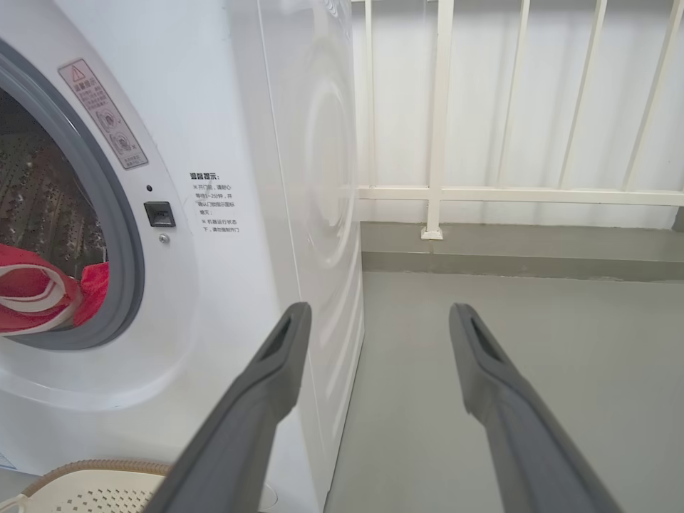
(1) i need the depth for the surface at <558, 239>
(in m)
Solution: Approx. 1.174 m
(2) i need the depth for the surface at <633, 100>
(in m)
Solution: Approx. 1.038 m
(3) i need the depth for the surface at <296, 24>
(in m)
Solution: Approx. 0.328 m
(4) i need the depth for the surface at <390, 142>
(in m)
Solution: Approx. 1.237 m
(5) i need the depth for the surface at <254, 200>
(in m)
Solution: Approx. 0.269 m
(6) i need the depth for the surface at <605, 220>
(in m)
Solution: Approx. 1.223 m
